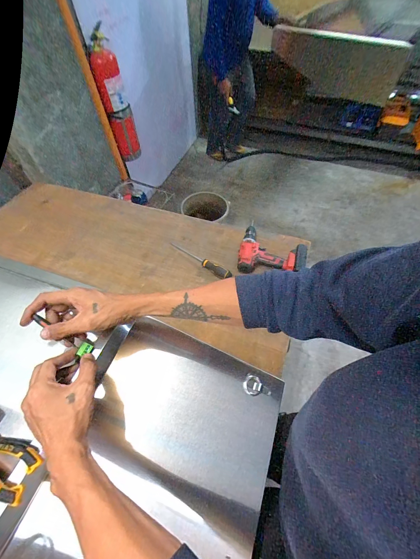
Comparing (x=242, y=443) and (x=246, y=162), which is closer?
(x=242, y=443)

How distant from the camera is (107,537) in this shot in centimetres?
22.0

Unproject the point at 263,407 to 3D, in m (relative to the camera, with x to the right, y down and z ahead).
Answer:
(0.104, 0.248, 0.482)

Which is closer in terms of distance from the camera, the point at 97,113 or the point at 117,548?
the point at 117,548

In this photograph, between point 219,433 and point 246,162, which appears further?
point 246,162

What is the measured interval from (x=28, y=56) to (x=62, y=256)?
2.363 feet

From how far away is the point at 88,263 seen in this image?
0.828 m

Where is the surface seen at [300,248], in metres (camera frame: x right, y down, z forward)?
(0.280, -0.096, 0.773)

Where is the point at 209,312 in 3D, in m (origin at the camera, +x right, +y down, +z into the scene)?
(0.000, 0.050, 0.377)

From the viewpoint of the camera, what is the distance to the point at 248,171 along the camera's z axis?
2219 millimetres

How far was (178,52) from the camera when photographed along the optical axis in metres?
1.578

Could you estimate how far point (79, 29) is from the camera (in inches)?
46.21

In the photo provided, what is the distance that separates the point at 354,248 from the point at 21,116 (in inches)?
76.12

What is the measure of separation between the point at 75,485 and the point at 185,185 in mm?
2369

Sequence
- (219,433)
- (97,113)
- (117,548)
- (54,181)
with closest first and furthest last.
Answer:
(117,548)
(219,433)
(54,181)
(97,113)

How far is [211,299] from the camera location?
0.369m

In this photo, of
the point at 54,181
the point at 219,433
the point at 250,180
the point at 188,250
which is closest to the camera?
the point at 219,433

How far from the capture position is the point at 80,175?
3.874 ft

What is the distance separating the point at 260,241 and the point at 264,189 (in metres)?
1.471

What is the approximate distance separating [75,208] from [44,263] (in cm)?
26.3

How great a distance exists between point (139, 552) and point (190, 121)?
2.308 meters

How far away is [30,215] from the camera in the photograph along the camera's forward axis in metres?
0.939

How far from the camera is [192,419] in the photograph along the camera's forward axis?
1.441ft
